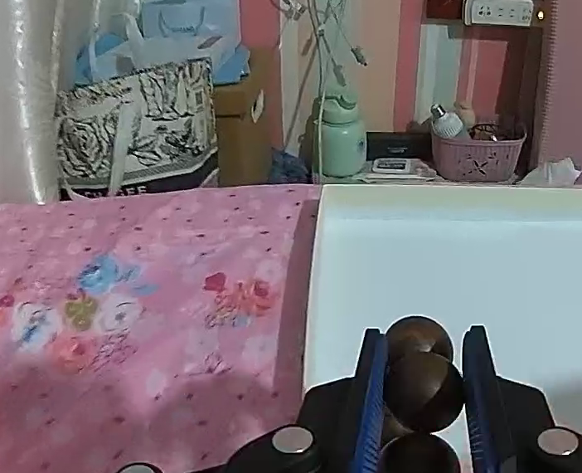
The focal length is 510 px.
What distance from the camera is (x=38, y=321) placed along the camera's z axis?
0.330 m

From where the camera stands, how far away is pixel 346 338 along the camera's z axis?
32.2cm

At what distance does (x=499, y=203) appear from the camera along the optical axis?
1.292ft

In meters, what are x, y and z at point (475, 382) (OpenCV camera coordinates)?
(0.034, 0.029, 0.092)

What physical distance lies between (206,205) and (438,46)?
743 mm

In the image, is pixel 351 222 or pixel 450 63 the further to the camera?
pixel 450 63

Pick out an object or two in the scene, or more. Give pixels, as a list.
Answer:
- brown wooden bead bracelet (414, 461)

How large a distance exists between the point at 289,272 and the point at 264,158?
0.682m

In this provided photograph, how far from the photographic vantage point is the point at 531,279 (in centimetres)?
34.6

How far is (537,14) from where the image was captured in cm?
86.9

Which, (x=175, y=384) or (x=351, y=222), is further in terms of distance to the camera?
(x=351, y=222)

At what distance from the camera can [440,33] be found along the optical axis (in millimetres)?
961

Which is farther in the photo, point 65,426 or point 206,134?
point 206,134

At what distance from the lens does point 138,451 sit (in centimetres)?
26.5

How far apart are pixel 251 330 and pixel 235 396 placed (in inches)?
2.06

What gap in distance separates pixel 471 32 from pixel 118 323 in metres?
0.914

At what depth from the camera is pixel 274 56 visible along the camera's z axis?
3.341 ft

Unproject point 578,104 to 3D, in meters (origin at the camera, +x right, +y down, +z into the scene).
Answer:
(0.554, -0.263, 0.871)
